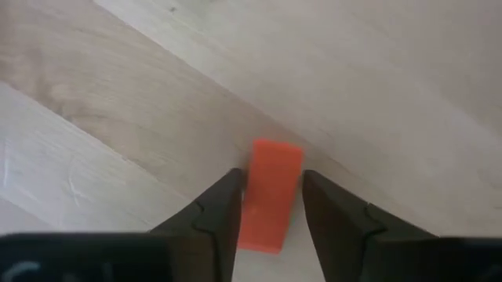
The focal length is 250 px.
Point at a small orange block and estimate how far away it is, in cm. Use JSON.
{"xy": [270, 192], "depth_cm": 10.2}
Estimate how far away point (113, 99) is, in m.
0.096
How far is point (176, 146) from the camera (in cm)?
9.8
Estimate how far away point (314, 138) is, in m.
0.097
